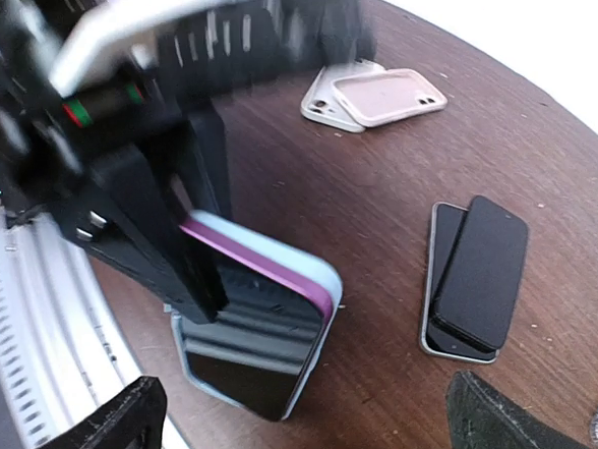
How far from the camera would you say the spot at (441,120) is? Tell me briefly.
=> 39.8 centimetres from the camera.
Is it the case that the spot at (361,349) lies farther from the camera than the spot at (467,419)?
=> yes
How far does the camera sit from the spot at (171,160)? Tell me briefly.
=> Around 14.2 centimetres.
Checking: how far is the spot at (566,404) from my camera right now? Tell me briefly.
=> 21.0 centimetres or so.
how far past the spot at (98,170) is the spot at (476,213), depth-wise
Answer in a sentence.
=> It's 21.2 centimetres farther away.
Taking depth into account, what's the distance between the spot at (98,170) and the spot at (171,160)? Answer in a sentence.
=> That's roughly 5.5 centimetres.
